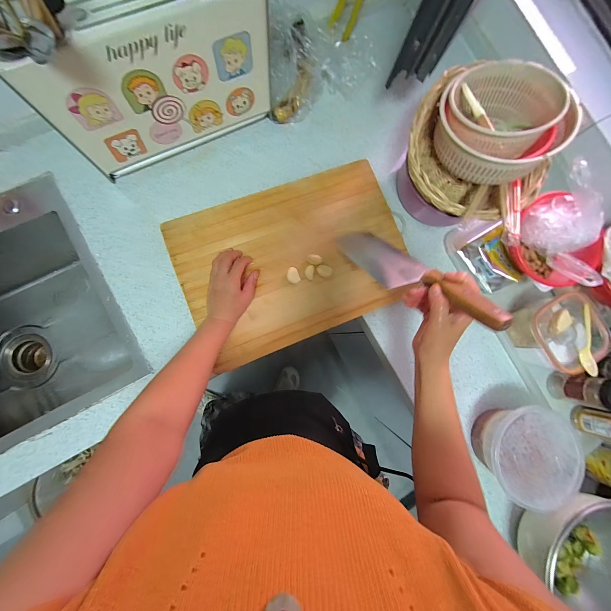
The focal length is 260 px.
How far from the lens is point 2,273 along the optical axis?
1.938ft

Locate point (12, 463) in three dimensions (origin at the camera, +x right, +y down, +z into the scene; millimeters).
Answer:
(-509, 275, 457)

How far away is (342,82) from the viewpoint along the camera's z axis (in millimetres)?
583

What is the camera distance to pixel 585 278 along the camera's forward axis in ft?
1.572

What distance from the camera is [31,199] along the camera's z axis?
1.697ft

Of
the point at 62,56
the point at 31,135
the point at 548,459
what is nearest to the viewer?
the point at 62,56

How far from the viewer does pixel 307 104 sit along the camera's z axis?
1.864 ft

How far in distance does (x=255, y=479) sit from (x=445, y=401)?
26.4 cm

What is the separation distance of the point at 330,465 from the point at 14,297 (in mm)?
854

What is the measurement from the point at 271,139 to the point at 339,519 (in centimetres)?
66.0

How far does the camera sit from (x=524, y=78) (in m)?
0.438

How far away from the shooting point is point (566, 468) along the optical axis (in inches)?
18.38

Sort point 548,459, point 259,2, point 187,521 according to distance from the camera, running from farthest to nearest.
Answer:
point 548,459 → point 259,2 → point 187,521

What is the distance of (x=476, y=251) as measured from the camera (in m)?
0.530

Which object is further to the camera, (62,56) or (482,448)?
(482,448)

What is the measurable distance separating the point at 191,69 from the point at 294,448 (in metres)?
0.561

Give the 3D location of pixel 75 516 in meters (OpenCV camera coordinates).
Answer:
(-0.177, 0.162, 0.202)

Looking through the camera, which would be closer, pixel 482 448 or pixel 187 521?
pixel 187 521

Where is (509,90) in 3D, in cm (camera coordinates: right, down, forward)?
(35.7, -37.6, 46.0)

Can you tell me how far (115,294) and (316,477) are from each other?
0.484 m

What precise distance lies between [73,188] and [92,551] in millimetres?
608

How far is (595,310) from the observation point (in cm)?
50.8

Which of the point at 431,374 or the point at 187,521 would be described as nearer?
the point at 187,521
